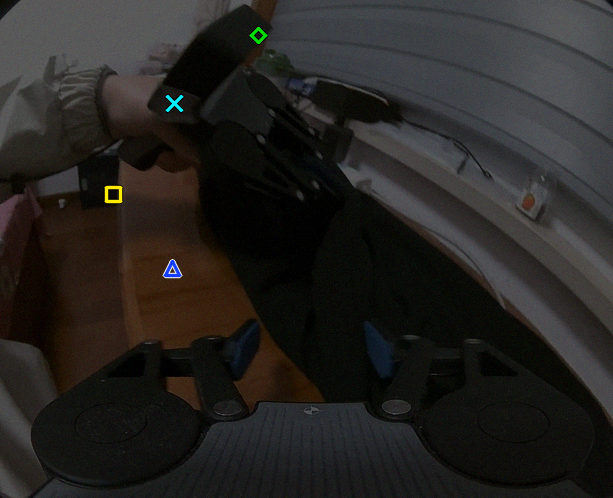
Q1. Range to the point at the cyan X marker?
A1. The point at the cyan X marker sits about 15.0cm away.

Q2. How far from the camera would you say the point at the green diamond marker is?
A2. Maybe 14.1cm.

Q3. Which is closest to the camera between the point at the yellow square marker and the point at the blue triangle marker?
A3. The point at the blue triangle marker, I think.

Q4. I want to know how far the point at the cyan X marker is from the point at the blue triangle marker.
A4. Best guess: 14.6cm.

